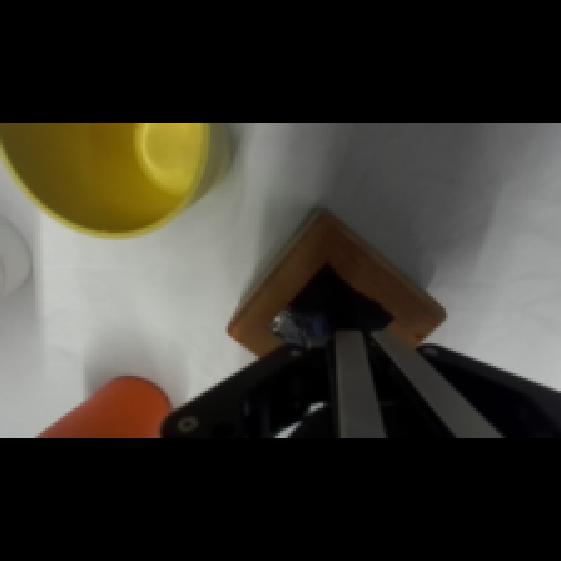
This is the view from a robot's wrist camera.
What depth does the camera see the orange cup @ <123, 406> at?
0.204m
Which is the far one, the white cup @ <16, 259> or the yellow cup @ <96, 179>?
the white cup
